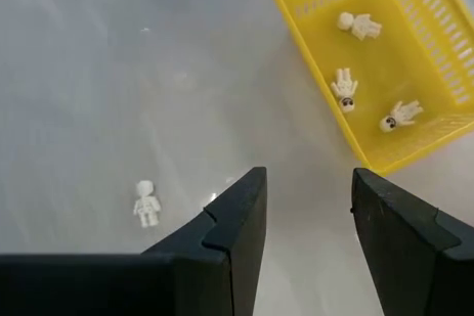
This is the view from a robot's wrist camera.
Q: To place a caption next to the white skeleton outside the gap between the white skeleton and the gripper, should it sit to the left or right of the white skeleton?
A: Left.
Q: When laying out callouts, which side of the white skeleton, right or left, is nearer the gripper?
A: Right.
